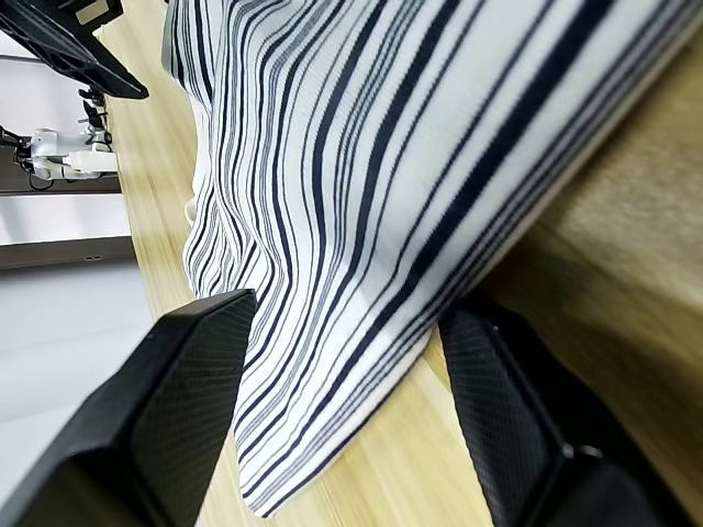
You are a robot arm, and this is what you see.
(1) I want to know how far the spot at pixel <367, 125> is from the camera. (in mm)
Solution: ~91 millimetres.
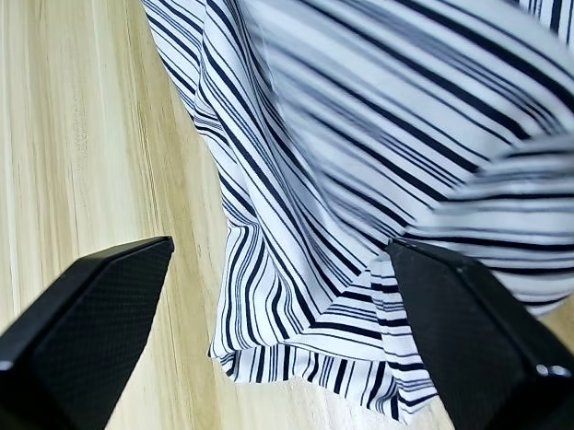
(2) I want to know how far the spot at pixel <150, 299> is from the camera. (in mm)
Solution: ~83 millimetres.
